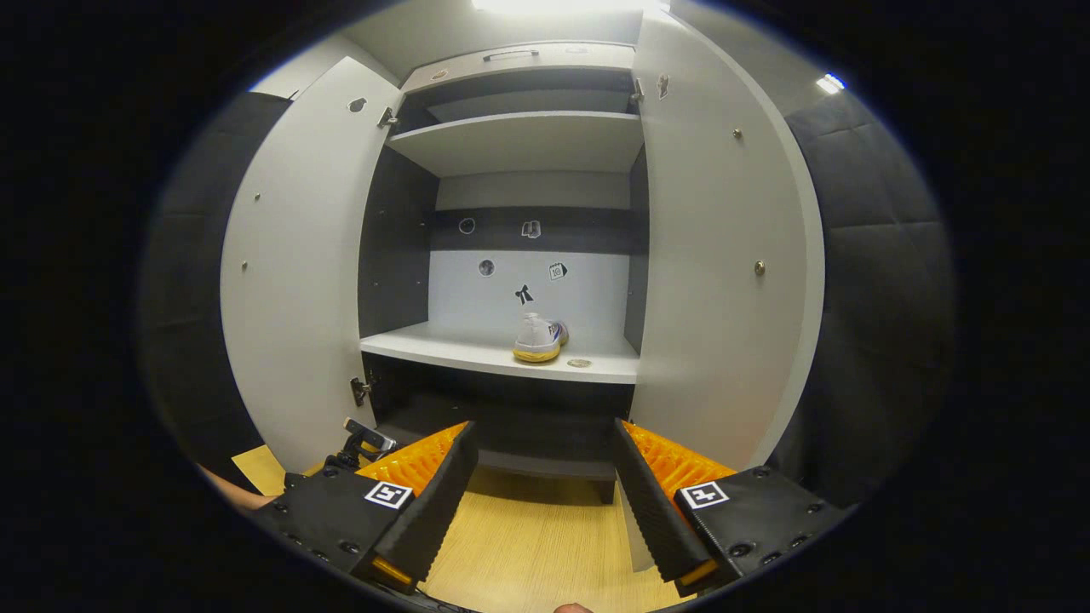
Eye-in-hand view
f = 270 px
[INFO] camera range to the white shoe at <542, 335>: 15.7 in
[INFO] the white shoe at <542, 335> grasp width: 2.6 in
